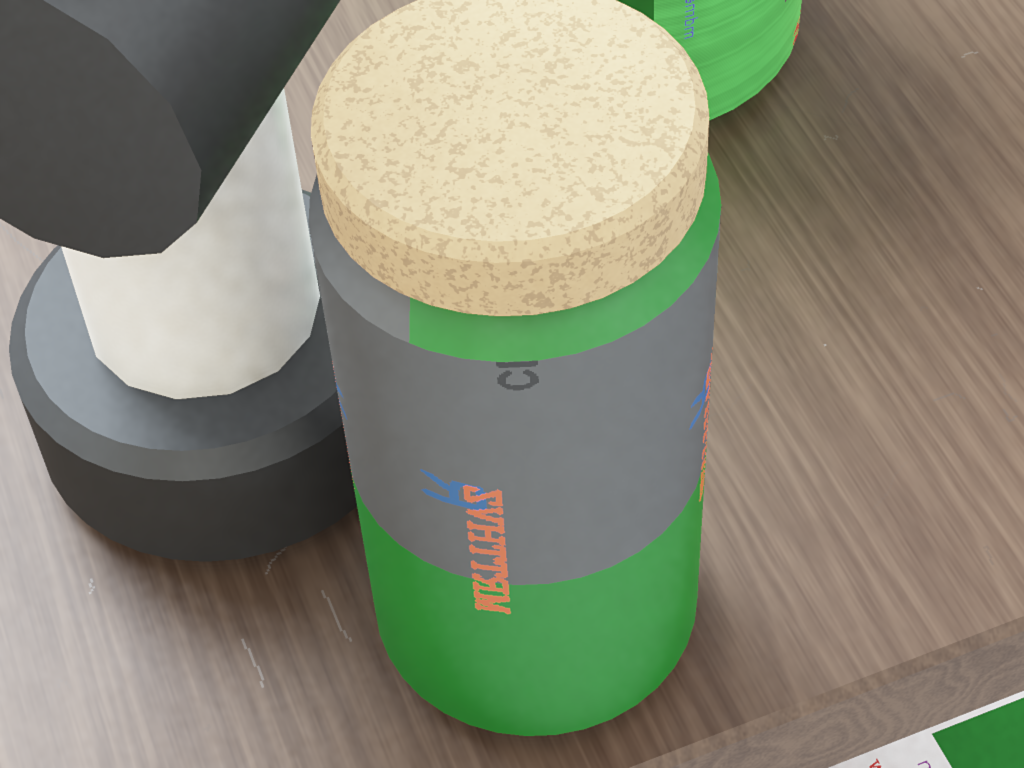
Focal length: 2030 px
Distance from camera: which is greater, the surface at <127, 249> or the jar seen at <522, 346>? The surface at <127, 249>
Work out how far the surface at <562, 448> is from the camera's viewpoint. 30.0 cm
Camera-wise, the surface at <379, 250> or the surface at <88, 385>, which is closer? The surface at <379, 250>
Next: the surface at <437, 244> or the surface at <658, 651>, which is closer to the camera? The surface at <437, 244>
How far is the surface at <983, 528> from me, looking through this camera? 39.8 cm
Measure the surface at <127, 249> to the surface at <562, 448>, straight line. 8.3 cm
